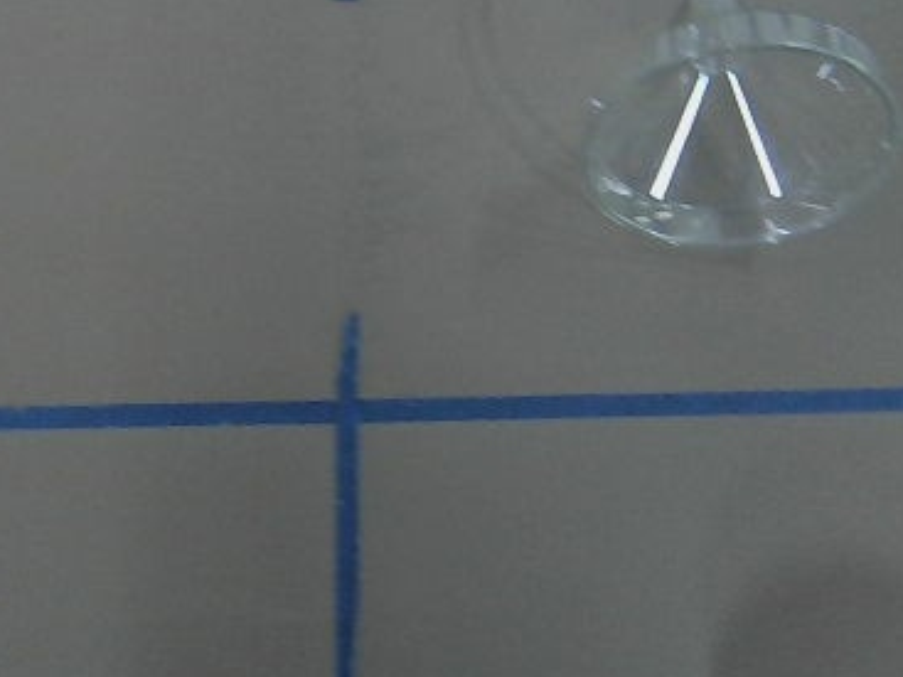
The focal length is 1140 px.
[request] How wide is the funnel seen at [754, 126], so I know how far to open the claw? [centimetres] Answer in JSON.
[reply] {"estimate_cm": 11.3}
